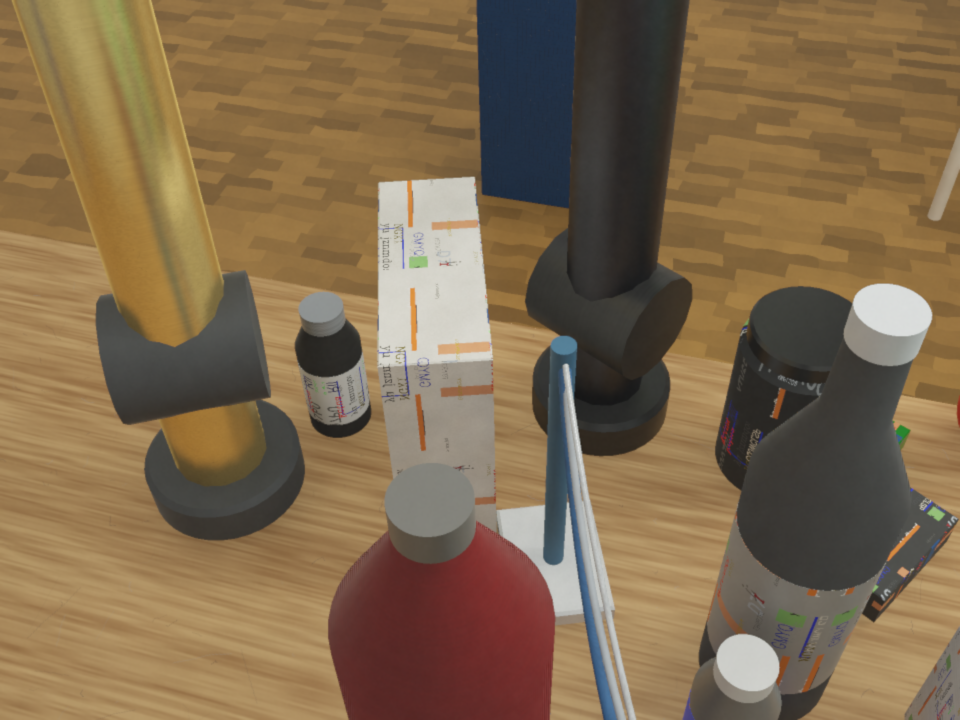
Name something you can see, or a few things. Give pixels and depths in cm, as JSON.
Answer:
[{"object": "box", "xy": [436, 333], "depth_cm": 55.9}]

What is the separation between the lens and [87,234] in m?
2.297

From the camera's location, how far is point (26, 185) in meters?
2.425

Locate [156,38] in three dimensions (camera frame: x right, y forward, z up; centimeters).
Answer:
(-16.0, 51.4, 15.9)

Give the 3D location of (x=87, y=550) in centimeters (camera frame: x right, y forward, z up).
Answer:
(-26.5, 70.2, -12.9)

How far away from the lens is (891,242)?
7.264 feet

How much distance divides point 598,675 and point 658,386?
0.279 meters

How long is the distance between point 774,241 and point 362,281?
0.882 meters

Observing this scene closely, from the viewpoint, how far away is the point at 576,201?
2.033 feet

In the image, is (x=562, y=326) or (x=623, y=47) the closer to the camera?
(x=623, y=47)

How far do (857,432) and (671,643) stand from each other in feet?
0.818

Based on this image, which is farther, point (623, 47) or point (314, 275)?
point (314, 275)

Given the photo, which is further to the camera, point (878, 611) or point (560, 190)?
point (560, 190)

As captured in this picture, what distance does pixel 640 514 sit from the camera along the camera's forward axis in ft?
2.334

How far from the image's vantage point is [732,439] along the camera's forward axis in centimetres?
69.6

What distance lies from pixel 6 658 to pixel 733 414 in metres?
0.488

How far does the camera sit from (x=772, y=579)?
1.670ft

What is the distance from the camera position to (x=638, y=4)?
0.510m
